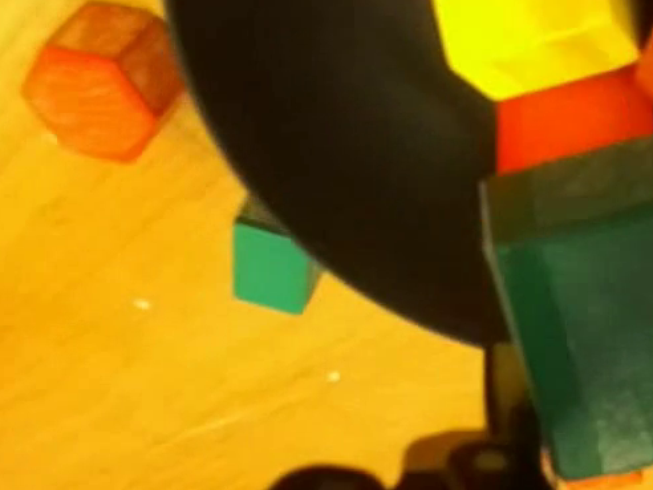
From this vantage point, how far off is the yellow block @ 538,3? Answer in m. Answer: roughly 0.21 meters
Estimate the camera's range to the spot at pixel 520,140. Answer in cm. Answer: roughly 24 centimeters
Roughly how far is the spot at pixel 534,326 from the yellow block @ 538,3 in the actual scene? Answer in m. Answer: roughly 0.11 meters
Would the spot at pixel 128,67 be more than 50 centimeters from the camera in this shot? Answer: no
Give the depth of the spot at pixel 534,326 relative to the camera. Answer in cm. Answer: roughly 13 centimeters
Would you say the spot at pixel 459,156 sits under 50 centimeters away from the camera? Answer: yes
